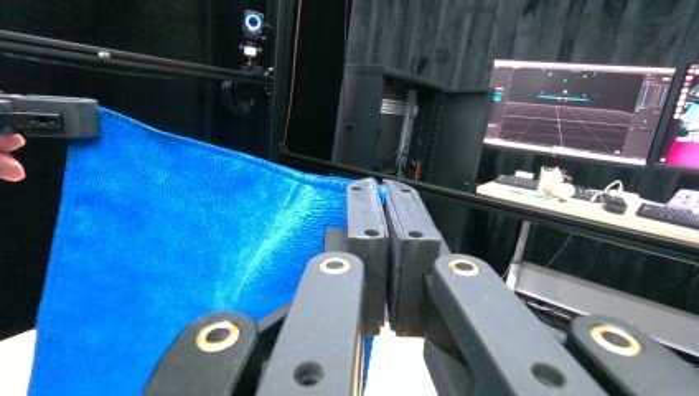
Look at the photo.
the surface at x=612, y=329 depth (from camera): 0.05 metres
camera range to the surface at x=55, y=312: 0.24 metres
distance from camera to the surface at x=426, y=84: 1.84 metres
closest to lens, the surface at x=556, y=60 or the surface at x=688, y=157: the surface at x=688, y=157
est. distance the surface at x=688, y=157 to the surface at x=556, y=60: 0.77 metres
